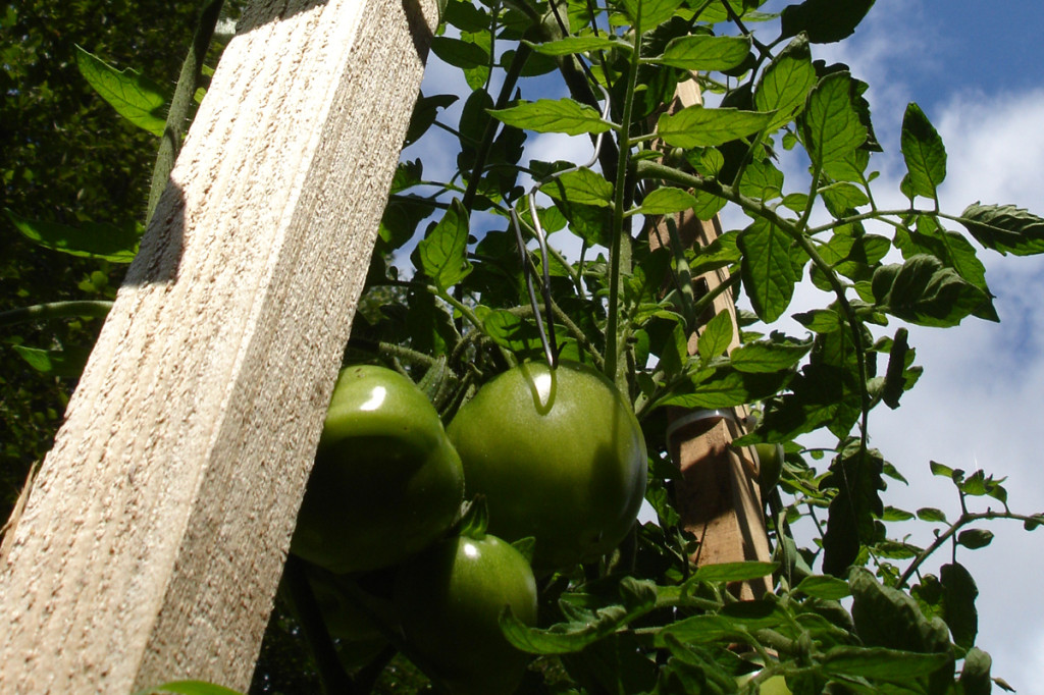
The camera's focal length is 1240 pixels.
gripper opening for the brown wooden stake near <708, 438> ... 41 millimeters
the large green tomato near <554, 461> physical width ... 87 millimeters
